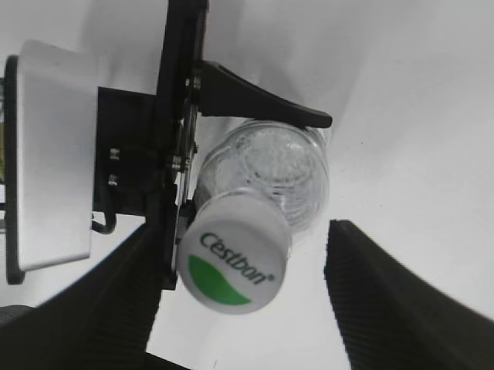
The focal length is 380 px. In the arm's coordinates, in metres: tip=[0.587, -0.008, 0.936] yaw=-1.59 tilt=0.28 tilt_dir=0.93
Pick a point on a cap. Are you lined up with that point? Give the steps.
Cap: at (233, 264)
Going straight down, the gripper lands at: (245, 250)
Gap right in the image ≈ 0.001 m
Gap up in the image ≈ 0.007 m (as if seen from straight overhead; perspective puts the point's pixel below the landing spot)
Image right, in the arm's axes = (cos(yaw), sin(yaw)) = (cos(-1.59), sin(-1.59)) = (-0.019, -1.000)
Image up, in the arm's axes = (-sin(yaw), cos(yaw)) = (1.000, -0.019)
Move = gap right × image right + gap up × image up = 0.001 × (-0.019, -1.000) + 0.007 × (1.000, -0.019) = (0.007, -0.001) m
Target = tip + move = (0.587, -0.008) + (0.007, -0.001) = (0.594, -0.009) m
Length of the move = √(0.007² + (-0.001)²) = 0.007 m
Lined up (within 0.02 m)? 0.007 < 0.02, so yes
